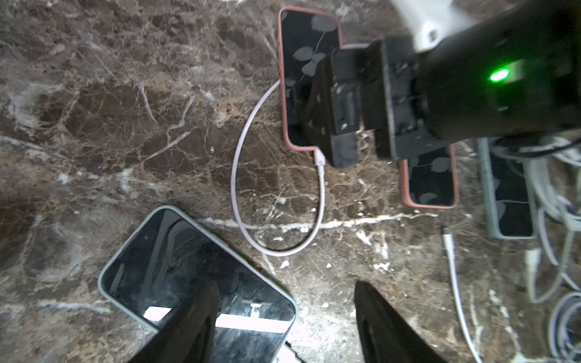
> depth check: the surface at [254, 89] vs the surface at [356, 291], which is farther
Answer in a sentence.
The surface at [254, 89] is further.
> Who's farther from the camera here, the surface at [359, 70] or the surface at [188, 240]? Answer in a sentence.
The surface at [188, 240] is further.
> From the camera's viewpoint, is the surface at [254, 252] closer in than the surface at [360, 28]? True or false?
true
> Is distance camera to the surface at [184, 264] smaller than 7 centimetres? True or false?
false
